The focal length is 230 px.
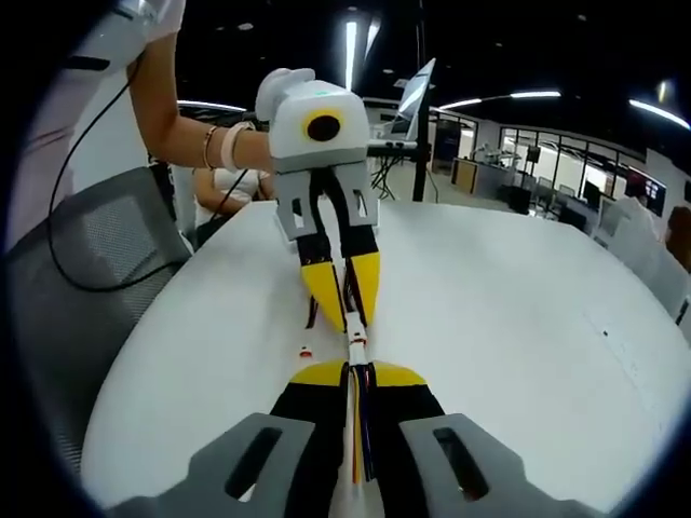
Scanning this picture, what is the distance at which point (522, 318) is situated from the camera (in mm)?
198

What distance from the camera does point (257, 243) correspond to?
0.34 m

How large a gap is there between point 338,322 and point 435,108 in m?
6.64

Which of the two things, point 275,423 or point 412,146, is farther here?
point 412,146

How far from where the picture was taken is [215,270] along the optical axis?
10.40 inches

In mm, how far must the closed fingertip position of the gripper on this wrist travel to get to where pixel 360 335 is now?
14

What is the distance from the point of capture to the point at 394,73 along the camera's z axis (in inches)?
143.41

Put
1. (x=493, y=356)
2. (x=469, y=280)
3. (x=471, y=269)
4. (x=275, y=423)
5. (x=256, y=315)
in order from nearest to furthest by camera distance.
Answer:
(x=275, y=423) < (x=493, y=356) < (x=256, y=315) < (x=469, y=280) < (x=471, y=269)

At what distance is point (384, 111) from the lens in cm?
509.8

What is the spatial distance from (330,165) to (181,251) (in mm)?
289

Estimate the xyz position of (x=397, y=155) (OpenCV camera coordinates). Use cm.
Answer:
(11.6, -26.1, 51.9)

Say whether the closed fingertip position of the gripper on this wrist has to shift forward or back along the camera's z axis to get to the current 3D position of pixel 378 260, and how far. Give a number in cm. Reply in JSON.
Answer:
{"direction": "forward", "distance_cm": 2.8}

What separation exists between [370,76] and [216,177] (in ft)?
16.51

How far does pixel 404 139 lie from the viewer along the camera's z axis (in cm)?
49.7

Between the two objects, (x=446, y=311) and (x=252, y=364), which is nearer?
(x=252, y=364)

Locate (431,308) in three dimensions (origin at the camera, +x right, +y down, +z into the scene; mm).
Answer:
(82, 50, 221)

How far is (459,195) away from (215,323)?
4.42 m

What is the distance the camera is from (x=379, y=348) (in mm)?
177

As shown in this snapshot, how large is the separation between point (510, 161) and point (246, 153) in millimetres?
5634

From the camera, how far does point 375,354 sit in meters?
0.17

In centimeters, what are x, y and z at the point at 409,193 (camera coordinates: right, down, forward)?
(84.0, -95.6, 310.1)

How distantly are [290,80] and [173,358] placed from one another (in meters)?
0.25

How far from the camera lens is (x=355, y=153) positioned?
0.524ft

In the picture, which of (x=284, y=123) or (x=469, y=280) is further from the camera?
(x=469, y=280)

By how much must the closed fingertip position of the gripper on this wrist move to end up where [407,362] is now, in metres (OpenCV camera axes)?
(0.033, 0.026, 0.037)

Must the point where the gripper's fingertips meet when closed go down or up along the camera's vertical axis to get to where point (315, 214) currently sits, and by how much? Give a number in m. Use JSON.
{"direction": "up", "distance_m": 0.091}

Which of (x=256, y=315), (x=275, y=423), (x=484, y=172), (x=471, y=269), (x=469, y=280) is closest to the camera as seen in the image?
(x=275, y=423)
